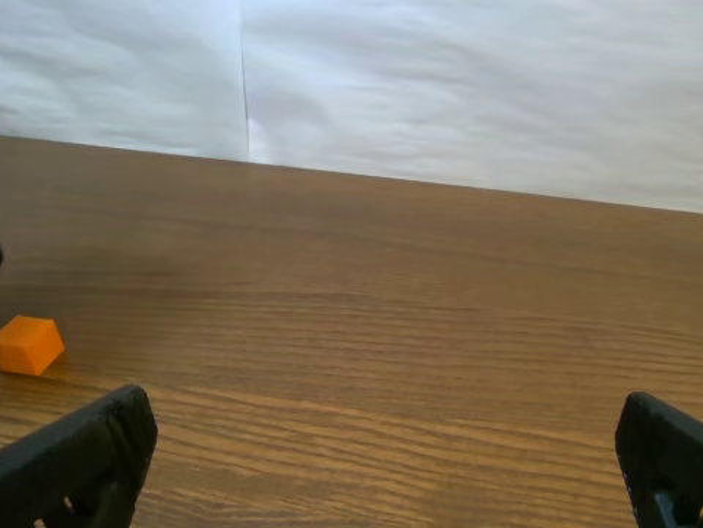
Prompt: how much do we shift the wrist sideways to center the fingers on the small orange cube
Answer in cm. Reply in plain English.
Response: Roughly 23.1 cm to the left for the small orange cube.

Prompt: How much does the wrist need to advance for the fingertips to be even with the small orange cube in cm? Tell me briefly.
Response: Approximately 16.4 cm.

